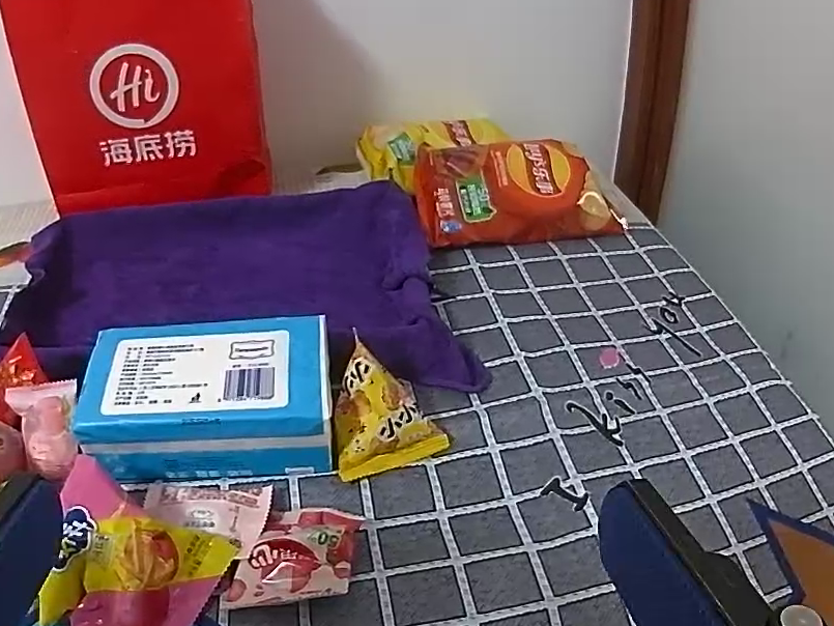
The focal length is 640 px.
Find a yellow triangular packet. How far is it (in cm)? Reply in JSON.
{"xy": [378, 418], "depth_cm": 37.7}
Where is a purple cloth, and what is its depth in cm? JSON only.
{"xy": [224, 268], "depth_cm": 56.1}
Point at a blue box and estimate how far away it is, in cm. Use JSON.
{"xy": [205, 390], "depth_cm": 36.9}
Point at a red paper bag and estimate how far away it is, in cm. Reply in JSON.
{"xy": [136, 77], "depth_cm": 53.6}
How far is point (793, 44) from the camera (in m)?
0.46
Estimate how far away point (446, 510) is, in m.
0.36
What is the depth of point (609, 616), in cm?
28.4
